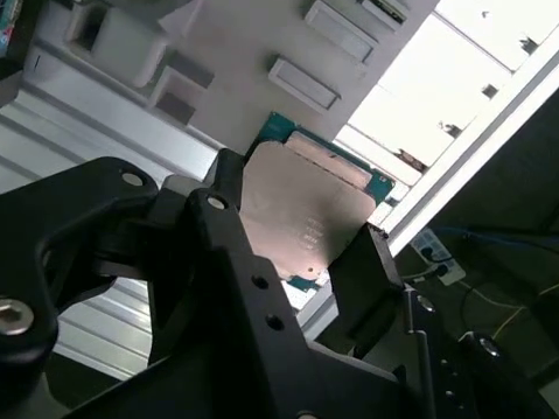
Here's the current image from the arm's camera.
As seen in the photo, which lies farther from the camera: the surface at (x=197, y=86) or the surface at (x=336, y=360)? That's the surface at (x=197, y=86).
How far away from the viewer does the surface at (x=333, y=61) sit? 0.353 metres, roughly.
In this photo, does the surface at (x=176, y=35) lie less than 0.6 metres from the point the shot was taken from? yes
